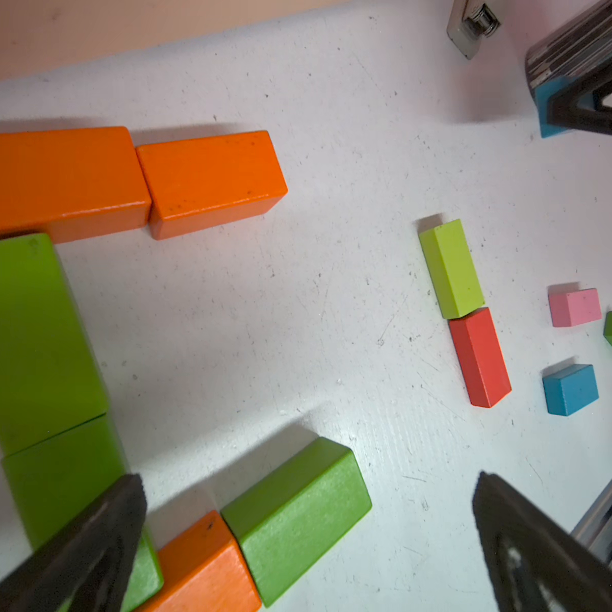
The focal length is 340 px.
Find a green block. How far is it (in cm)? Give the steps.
Pixel: (297, 513)
Edges: (244, 558), (360, 471)
Size in the image = √((360 − 244)² + (558 − 471)²) = 145 px
Physical size ≈ 5.9 cm
Depth = focal length × physical size / size in the image = 340 × 5.9 / 145 = 13.8 cm
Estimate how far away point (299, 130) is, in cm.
19.6
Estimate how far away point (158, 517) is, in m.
0.141
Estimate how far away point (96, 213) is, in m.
0.119
